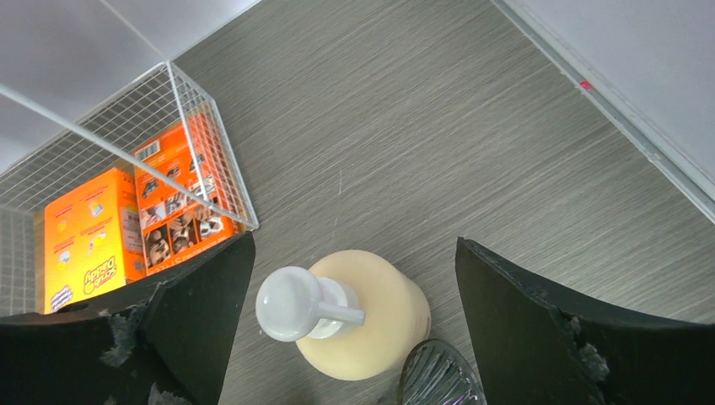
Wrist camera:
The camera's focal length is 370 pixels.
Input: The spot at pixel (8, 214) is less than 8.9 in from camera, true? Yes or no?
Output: no
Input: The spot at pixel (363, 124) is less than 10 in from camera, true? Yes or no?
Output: no
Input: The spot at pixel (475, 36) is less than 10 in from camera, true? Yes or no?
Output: no
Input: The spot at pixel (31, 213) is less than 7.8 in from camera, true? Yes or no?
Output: no
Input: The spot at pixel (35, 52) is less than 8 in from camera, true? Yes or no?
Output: no
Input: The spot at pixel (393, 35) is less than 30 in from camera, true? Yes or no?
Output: yes
